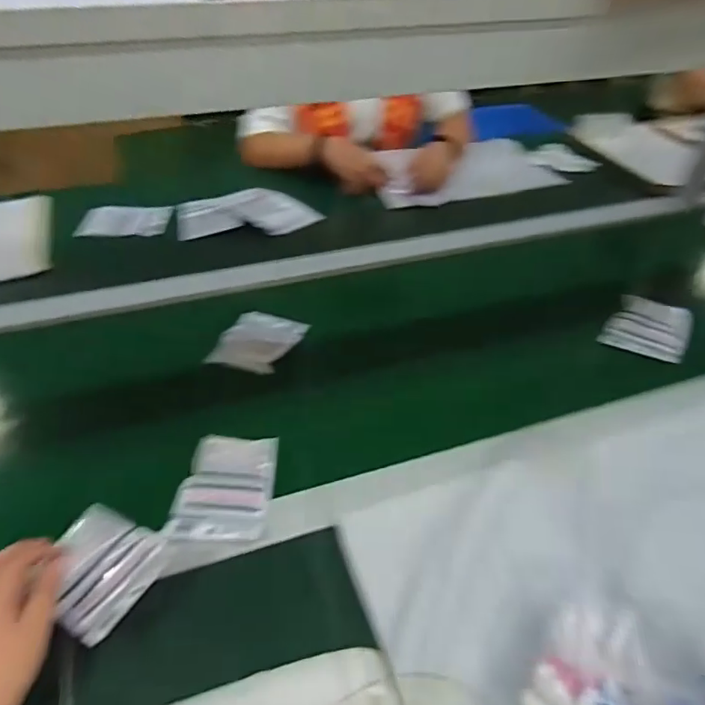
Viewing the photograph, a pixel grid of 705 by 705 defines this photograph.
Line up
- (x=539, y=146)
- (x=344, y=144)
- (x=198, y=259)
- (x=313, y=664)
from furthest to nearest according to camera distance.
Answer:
1. (x=539, y=146)
2. (x=344, y=144)
3. (x=198, y=259)
4. (x=313, y=664)

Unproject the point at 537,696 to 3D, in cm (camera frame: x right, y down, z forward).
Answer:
(14.3, 26.5, 41.4)

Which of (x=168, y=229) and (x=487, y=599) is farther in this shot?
(x=168, y=229)

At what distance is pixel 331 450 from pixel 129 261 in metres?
0.50

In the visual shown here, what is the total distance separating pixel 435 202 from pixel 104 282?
0.64 metres

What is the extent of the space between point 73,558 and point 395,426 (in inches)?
18.39

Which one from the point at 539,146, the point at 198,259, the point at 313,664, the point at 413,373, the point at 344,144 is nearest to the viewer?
the point at 313,664

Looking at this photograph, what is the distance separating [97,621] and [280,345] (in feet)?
1.35

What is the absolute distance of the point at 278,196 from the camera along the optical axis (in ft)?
3.38

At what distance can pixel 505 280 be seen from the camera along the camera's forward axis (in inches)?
29.18

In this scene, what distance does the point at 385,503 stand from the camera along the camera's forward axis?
59.3 cm

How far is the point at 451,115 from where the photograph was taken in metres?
1.29

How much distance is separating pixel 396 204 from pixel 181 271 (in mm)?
429

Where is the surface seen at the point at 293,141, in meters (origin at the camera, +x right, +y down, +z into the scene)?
(-0.119, -0.428, 1.087)

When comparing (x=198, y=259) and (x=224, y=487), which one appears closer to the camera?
(x=224, y=487)

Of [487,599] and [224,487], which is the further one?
[224,487]

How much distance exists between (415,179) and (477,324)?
0.47 meters

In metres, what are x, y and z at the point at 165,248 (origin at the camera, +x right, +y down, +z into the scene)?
(-0.342, -0.191, 0.980)

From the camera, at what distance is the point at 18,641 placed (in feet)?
1.39

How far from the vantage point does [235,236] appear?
987mm

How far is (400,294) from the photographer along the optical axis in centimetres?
82.7

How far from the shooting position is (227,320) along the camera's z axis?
84.3 centimetres

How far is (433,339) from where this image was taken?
2.645 ft
